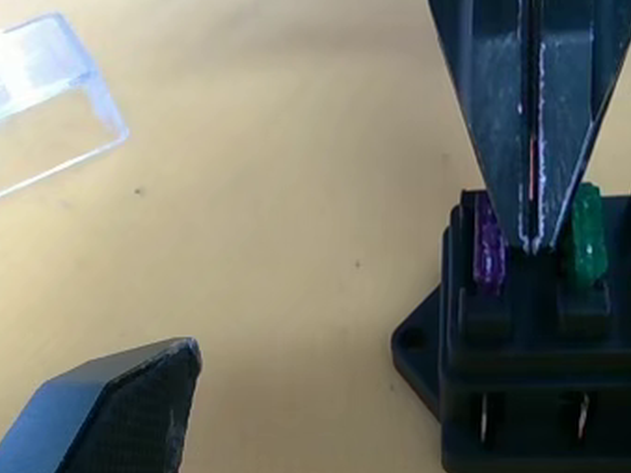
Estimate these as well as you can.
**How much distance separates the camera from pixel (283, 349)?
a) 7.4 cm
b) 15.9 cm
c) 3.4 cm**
b

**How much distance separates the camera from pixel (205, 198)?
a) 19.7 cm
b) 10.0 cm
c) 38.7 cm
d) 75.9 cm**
a

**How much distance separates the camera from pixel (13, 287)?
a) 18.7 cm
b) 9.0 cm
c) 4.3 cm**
a

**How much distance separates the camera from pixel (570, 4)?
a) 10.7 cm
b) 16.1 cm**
a

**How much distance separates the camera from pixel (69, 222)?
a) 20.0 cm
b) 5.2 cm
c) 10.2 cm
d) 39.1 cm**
a

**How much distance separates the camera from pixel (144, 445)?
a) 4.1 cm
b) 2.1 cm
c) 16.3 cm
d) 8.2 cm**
d

